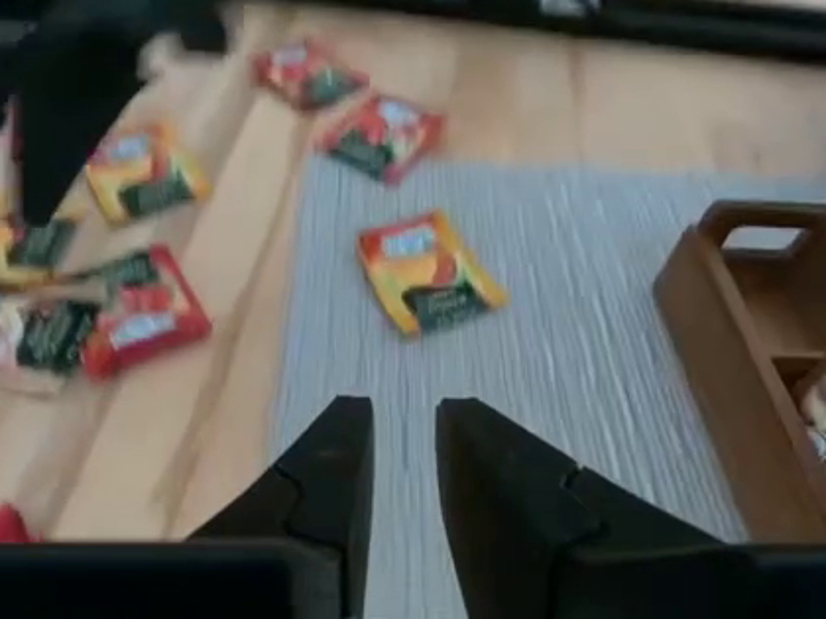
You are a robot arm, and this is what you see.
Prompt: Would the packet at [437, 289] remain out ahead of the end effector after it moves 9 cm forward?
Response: yes

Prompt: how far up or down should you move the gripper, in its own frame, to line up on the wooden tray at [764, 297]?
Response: 0.06 m down

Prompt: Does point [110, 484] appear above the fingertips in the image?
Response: no

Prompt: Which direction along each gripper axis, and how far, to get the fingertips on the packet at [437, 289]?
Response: 0.04 m to the right / 0.06 m down / 0.23 m forward

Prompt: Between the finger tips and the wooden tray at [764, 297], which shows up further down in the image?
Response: the finger tips

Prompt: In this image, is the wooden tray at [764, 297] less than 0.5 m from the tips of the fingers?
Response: yes

